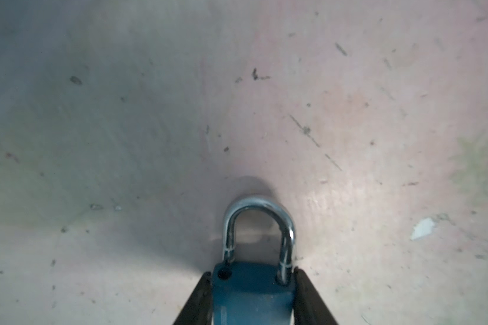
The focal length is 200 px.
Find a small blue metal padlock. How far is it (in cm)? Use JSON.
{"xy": [254, 289], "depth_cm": 8.0}
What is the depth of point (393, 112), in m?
0.073
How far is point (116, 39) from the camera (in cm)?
6.4
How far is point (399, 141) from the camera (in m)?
0.077
